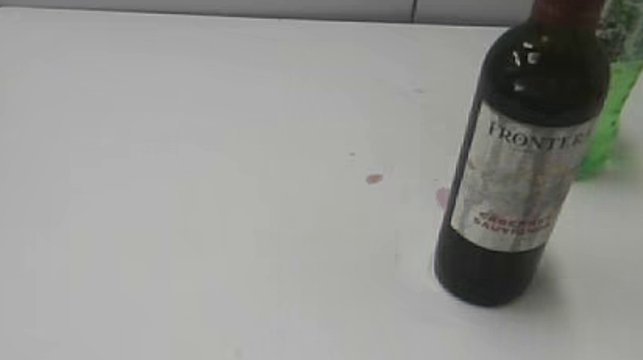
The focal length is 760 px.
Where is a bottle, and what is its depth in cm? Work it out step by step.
Pixel: (545, 70)
Edges: (477, 92), (591, 130)
Apparent size = sqrt((591 - 477)^2 + (130 - 92)^2) = 120 px
Actual size: about 5.5 cm
Distance = focal length * actual size / apparent size = 760 * 5.5 / 120 = 34.8 cm
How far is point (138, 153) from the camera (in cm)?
55.4
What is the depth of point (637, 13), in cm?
44.3
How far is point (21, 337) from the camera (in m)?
0.435
